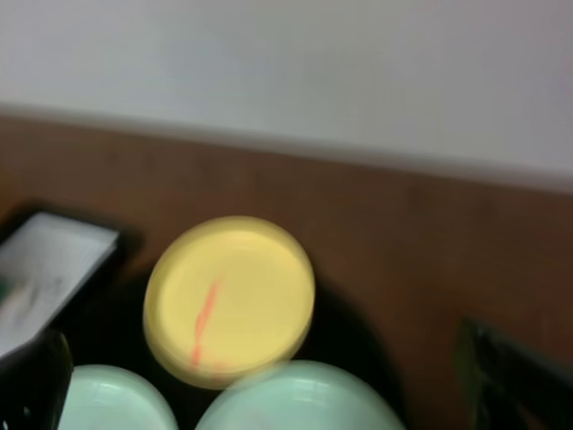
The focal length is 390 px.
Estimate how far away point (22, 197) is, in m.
0.618
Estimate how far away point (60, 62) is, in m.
0.711
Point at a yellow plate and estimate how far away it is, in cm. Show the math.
Location: (230, 288)
Edges: (145, 334), (308, 263)
Span in pixels = √((308 − 145)² + (334 − 263)²) = 178 px
Physical span ≈ 19.1 cm
Depth = focal length × physical span ÷ span in pixels = 390 × 19.1 ÷ 178 = 41.8 cm
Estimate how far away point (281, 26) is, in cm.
54.3
